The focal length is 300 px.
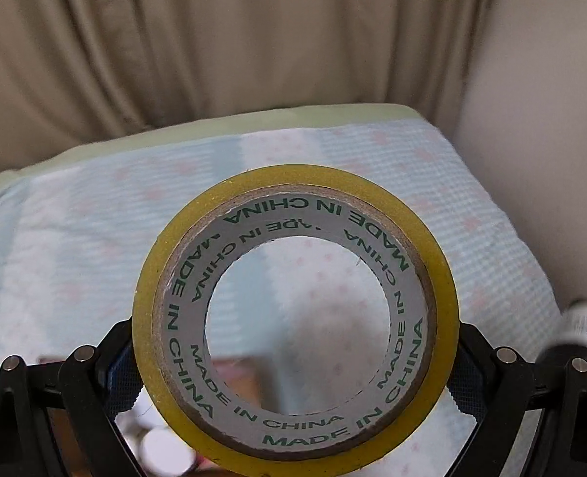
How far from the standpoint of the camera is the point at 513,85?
20.04 inches

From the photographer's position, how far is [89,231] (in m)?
0.505

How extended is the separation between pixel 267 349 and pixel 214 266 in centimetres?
33.8

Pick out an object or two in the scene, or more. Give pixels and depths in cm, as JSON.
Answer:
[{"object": "yellow tape roll", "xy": [441, 280], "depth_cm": 8.3}]

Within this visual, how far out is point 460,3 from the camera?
487mm

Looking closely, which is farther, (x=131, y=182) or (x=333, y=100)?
(x=333, y=100)

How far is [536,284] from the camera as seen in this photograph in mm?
431

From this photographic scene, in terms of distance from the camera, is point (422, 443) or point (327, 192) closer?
point (327, 192)

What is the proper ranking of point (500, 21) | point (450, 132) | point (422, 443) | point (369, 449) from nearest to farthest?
point (369, 449) < point (422, 443) < point (500, 21) < point (450, 132)

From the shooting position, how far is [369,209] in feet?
0.292

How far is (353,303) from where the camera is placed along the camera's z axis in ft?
1.438

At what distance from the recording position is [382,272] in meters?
0.095

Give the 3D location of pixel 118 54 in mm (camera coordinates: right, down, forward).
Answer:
(-409, -414, 507)

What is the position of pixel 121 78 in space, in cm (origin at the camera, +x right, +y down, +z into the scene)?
(-41.2, -37.1, 55.3)

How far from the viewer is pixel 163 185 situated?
575 millimetres

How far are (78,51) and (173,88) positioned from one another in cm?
27.2

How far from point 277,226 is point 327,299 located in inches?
14.26

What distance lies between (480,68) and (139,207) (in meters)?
0.905
